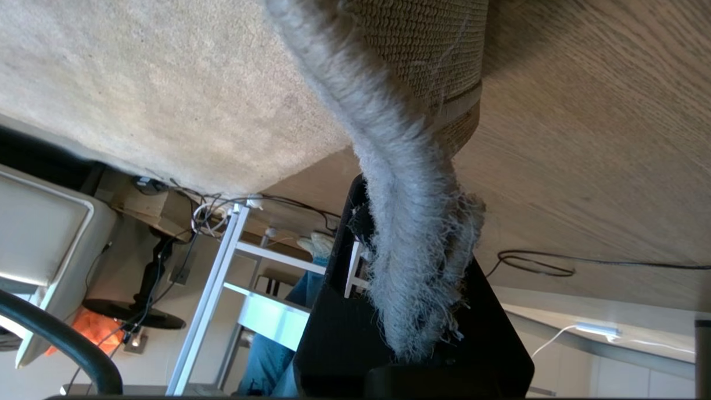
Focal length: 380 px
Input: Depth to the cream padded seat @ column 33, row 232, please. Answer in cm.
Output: 119.1 centimetres
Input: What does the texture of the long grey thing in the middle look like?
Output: It looks fuzzy and frayed, with loose fibres sticking out.
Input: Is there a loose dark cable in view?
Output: Yes, there is.
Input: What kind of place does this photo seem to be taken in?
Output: Indoors, in a room
